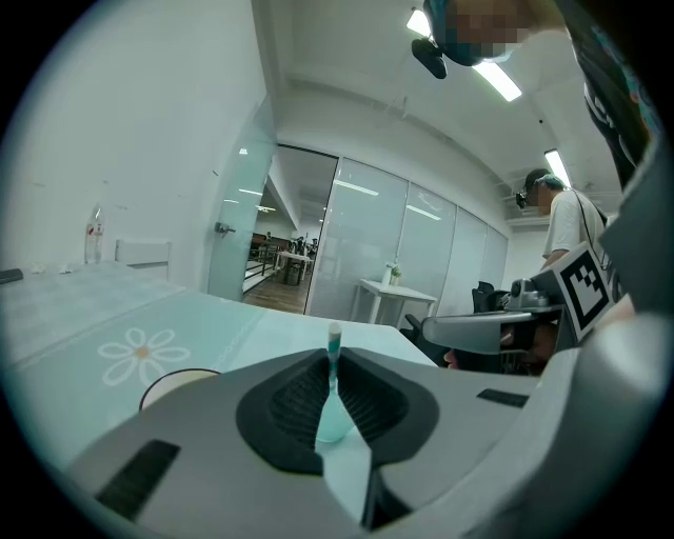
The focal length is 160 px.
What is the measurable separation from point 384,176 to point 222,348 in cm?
246.9

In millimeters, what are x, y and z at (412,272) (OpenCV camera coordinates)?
(1136, 59, 2259)

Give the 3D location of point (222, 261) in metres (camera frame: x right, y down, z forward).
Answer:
(-1.003, -0.059, 1.230)

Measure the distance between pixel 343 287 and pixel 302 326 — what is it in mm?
1665

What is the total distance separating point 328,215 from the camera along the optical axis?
1943 mm

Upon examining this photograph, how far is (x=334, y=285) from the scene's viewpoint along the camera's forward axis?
2.049 meters

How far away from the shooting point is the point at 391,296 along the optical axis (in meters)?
1.543

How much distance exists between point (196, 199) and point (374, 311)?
1.719 m

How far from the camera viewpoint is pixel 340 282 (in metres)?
2.059

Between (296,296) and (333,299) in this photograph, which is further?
(296,296)

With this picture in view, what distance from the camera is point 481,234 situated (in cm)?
250.4

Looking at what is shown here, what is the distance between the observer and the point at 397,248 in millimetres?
2167

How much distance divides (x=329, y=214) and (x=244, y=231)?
101.6 cm

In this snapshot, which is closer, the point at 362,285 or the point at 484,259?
the point at 362,285

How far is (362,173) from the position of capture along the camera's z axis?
6.448 feet

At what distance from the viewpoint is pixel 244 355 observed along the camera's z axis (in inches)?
9.54
